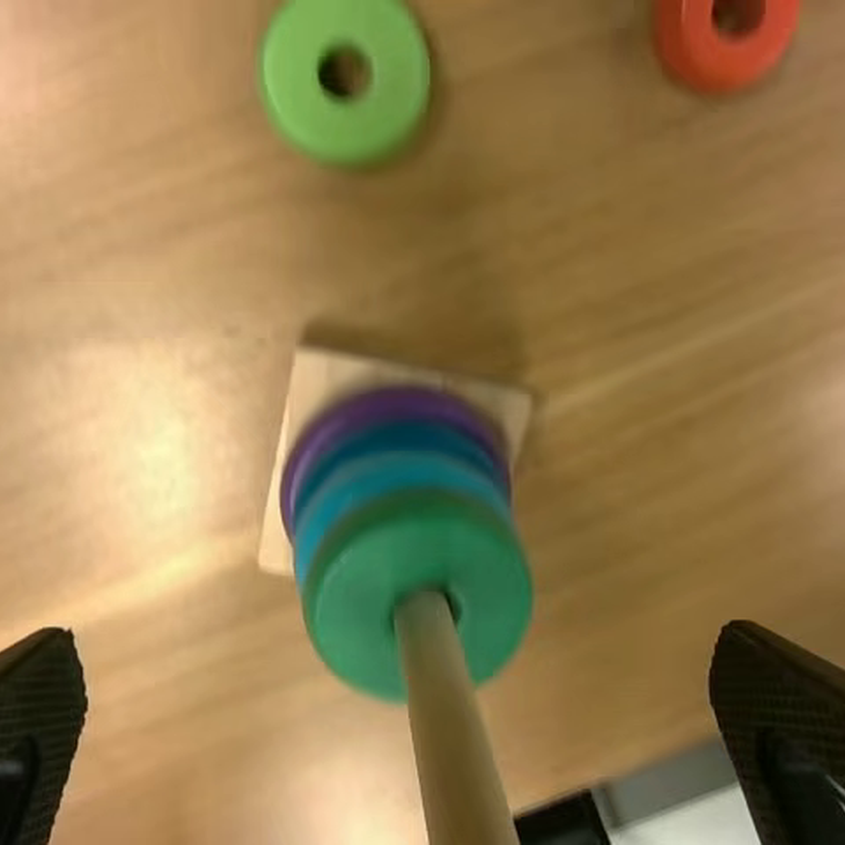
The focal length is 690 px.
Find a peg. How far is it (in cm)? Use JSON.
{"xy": [448, 722], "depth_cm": 13.1}
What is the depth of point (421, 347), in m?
0.25
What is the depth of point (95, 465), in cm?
25.2
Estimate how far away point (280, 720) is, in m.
0.29
